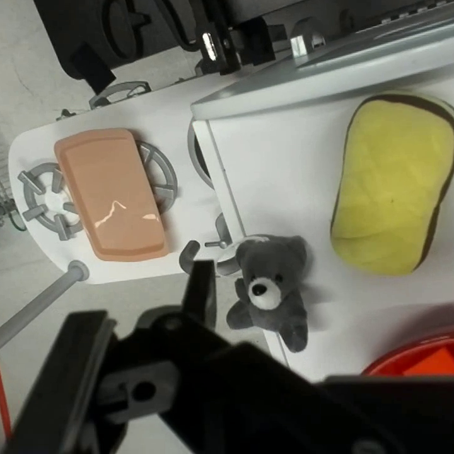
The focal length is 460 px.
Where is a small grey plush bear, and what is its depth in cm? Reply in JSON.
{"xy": [270, 256], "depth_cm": 26.6}
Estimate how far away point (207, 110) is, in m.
0.241
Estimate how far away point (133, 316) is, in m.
1.455
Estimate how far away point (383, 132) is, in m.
0.198
